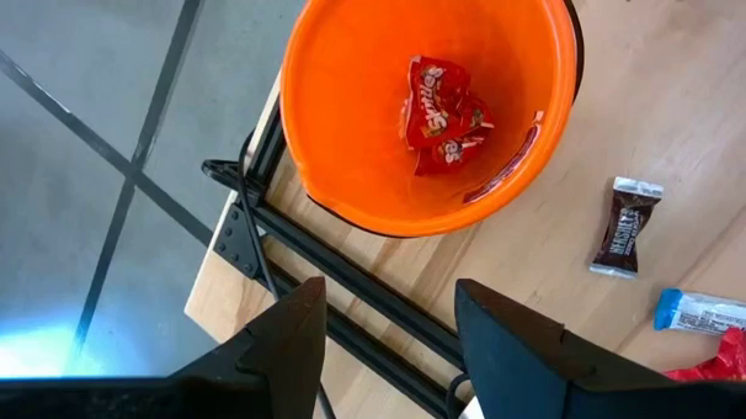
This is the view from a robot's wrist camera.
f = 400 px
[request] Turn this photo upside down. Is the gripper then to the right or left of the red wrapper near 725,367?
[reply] Right.
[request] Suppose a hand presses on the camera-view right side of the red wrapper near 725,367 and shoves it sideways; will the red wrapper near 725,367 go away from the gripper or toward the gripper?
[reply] Toward the gripper.
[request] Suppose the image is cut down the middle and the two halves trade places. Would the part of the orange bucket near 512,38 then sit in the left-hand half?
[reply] Yes.
